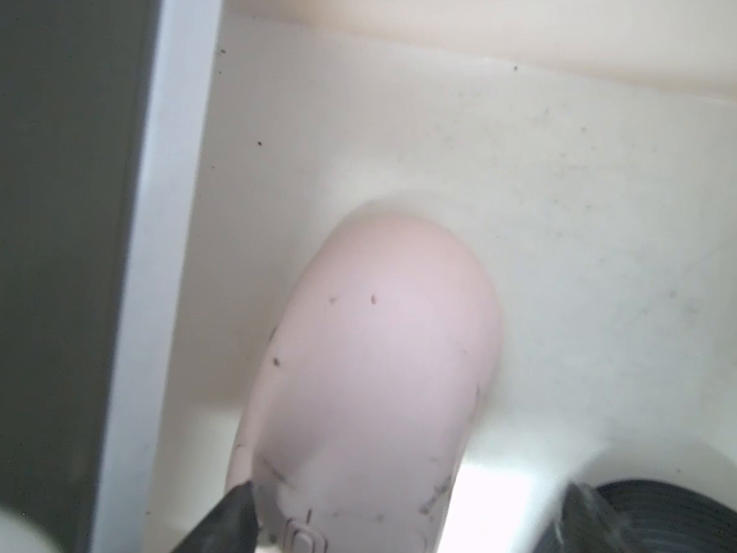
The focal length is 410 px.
The forward distance from the fingertips along the gripper's axis to the pink mouse at pixel (386, 343) is 0.6 inches.
Judging by the wrist camera, the tool tip reaches alignment with the pink mouse at pixel (386, 343) by moving up.
Taken left-right from the claw, the pink mouse at pixel (386, 343) is located 0.3 inches left.
